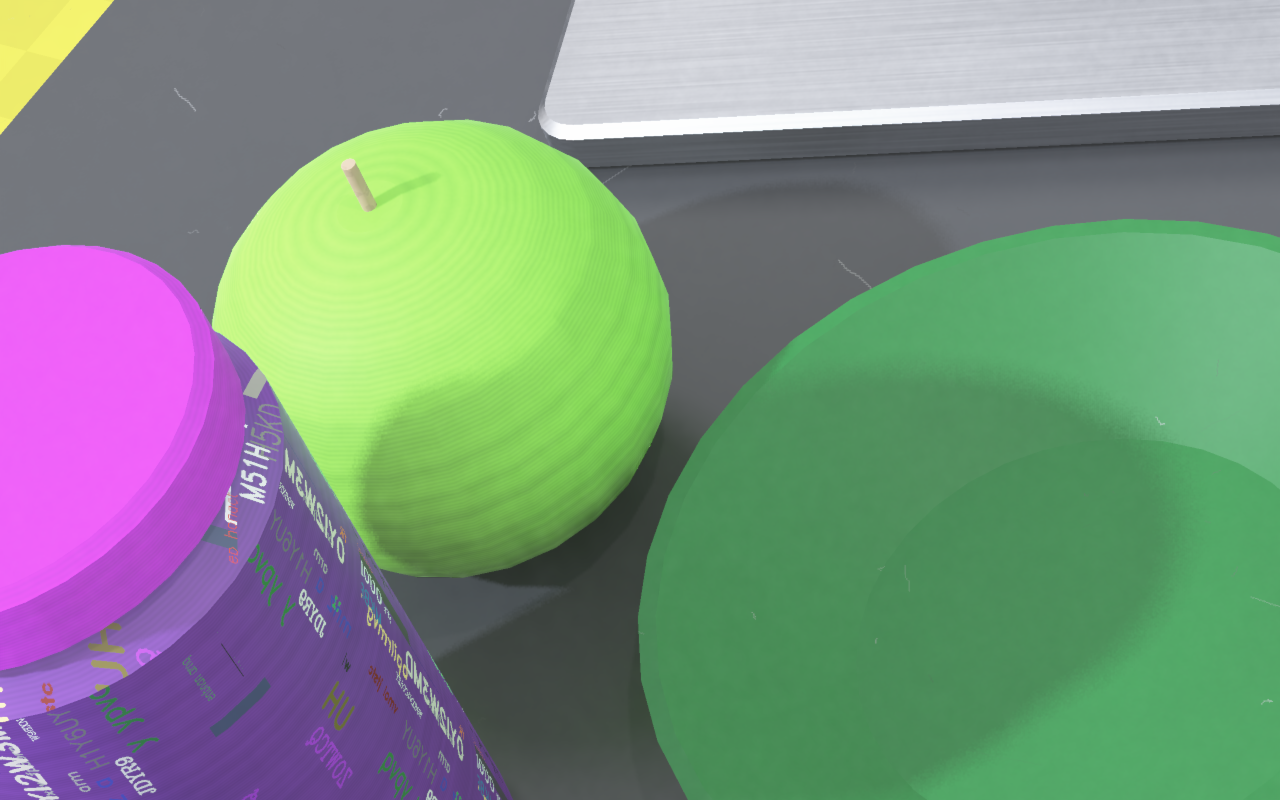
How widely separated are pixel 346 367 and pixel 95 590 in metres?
0.10

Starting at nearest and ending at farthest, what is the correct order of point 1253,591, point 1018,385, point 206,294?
point 1253,591, point 1018,385, point 206,294

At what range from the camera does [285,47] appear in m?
0.63

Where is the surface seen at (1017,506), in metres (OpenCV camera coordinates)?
(0.064, 0.018, 0.495)

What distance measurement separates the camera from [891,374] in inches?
19.86

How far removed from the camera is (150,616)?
15.10 inches

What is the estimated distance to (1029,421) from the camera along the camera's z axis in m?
0.50

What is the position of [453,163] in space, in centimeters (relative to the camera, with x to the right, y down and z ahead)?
(-3.1, -3.9, 48.7)

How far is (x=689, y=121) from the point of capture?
1.856 ft

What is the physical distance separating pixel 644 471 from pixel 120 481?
0.545 ft

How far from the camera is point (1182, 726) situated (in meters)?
0.46

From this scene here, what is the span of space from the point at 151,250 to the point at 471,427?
0.15m

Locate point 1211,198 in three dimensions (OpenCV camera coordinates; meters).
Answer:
(0.104, -0.037, 0.532)

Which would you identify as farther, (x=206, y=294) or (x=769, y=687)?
(x=206, y=294)

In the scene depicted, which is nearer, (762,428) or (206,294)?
(762,428)

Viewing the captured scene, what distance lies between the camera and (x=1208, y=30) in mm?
542

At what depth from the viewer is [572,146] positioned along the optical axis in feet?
1.89

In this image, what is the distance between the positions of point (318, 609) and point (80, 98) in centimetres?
26.5

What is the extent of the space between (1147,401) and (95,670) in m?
0.20

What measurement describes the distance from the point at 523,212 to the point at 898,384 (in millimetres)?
73

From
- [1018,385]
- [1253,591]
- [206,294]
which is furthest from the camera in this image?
[206,294]

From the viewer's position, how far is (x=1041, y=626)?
1.569 ft

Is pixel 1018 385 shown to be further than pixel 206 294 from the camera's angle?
No
